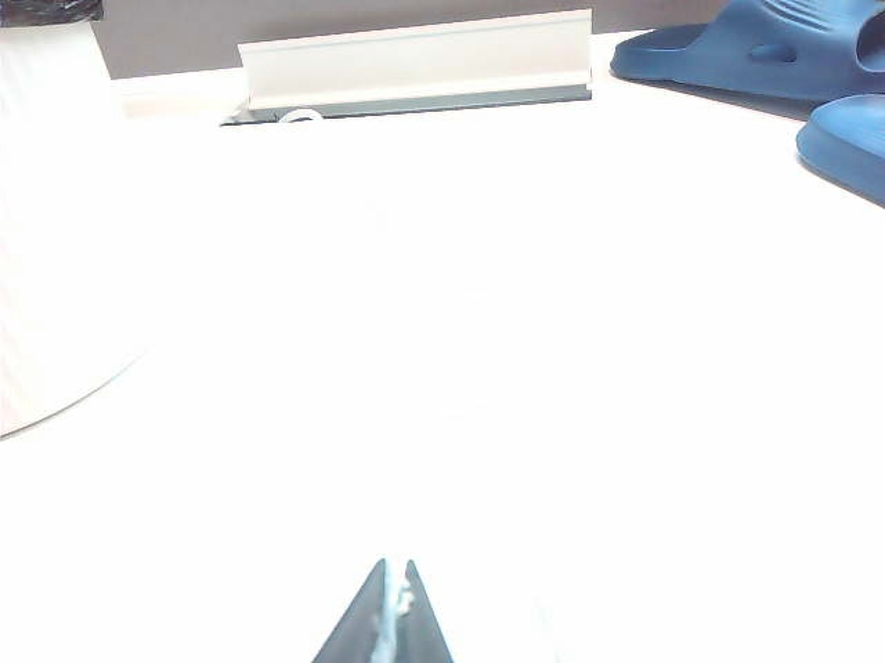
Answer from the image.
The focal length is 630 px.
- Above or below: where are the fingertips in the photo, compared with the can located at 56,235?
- The fingertips appear below the can located at 56,235 in the photo.
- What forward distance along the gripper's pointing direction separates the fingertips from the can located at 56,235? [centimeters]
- About 20 cm along the axis.
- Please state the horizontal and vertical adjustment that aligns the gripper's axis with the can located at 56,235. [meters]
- Move the gripper 0.17 m left and 0.03 m down.
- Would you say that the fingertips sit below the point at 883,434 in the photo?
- Yes.
